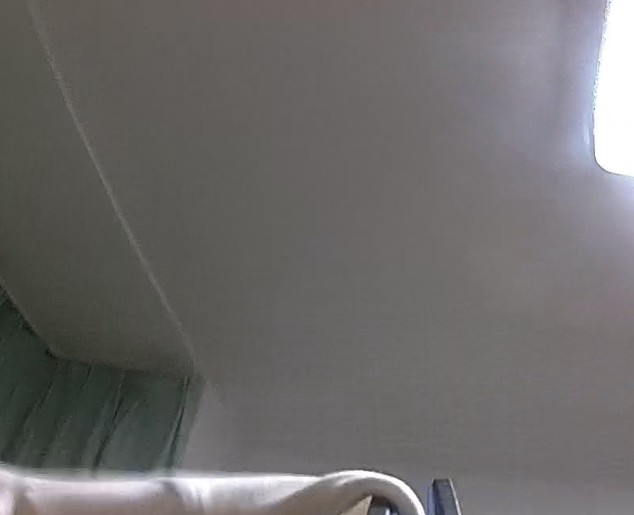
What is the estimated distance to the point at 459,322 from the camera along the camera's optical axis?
3.843ft

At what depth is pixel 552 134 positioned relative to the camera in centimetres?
78.5

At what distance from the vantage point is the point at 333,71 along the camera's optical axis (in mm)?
806

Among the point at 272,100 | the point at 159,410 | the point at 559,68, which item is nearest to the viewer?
the point at 559,68

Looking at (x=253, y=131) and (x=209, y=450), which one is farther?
(x=209, y=450)

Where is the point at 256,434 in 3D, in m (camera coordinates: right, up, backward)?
(-0.204, -0.562, -1.862)

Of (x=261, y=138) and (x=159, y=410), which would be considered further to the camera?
(x=159, y=410)

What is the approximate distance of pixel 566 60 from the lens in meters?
0.690

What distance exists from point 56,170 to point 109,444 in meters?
0.833

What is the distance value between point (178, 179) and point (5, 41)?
0.408 m

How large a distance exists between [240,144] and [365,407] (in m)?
0.866

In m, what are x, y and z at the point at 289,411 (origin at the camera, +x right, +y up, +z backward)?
(-0.084, -0.439, -1.672)

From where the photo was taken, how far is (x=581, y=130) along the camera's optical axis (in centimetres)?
76.6

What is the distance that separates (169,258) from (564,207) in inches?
30.65

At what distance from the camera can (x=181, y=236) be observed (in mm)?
1161

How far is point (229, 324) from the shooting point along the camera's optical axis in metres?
1.372

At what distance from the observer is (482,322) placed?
115.5 centimetres

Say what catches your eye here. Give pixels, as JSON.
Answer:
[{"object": "garment", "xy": [127, 496]}]
